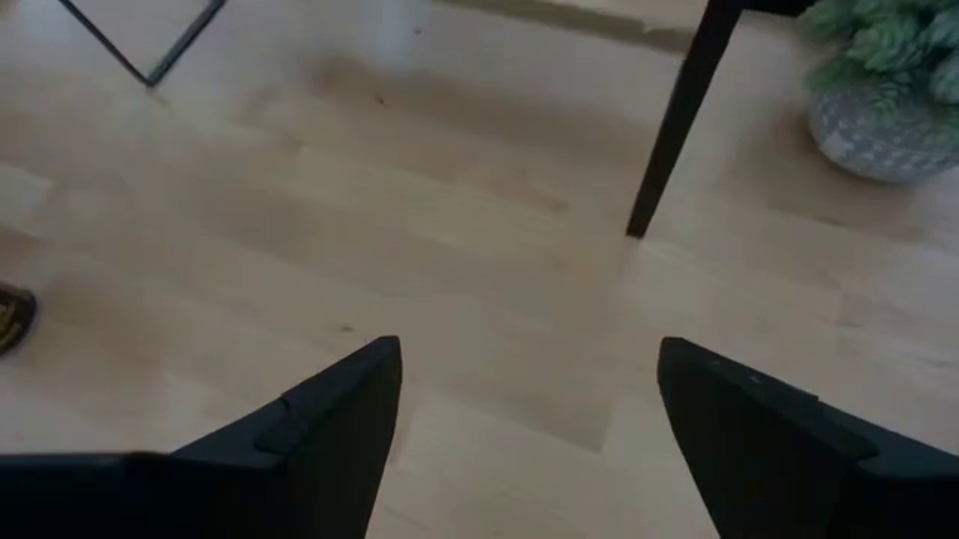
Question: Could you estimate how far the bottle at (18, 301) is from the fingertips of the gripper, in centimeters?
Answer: 36 cm

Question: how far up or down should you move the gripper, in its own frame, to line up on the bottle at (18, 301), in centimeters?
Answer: down 7 cm

